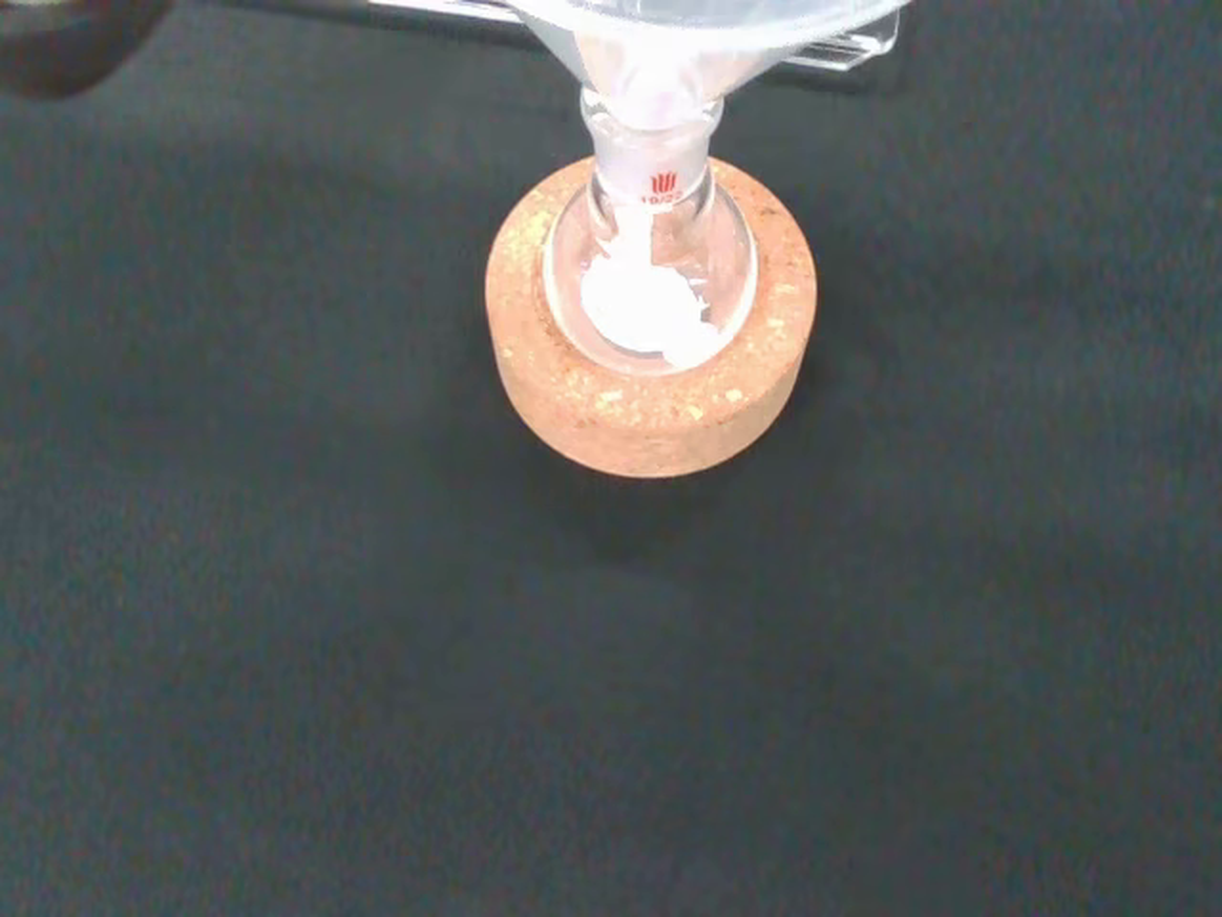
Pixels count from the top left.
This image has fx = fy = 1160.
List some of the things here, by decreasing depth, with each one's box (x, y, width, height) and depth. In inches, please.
- white powder: [580, 206, 140, 163]; 10.2 in
- glass round-bottom flask: [542, 90, 216, 286]; 9.9 in

